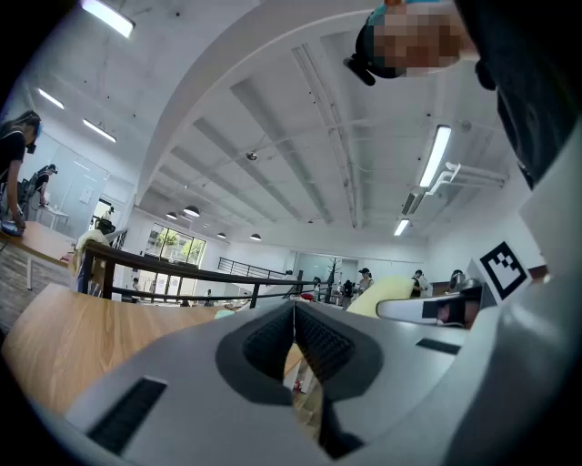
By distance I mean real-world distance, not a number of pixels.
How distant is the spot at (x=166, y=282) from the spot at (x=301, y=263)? About 23.2 feet.
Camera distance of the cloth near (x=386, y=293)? About 0.5 feet.
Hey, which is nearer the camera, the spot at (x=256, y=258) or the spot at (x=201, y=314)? The spot at (x=201, y=314).
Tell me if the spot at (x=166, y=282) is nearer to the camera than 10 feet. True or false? False.
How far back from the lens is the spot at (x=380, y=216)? About 13.9 feet.
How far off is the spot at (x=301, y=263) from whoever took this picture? About 20.3 feet.
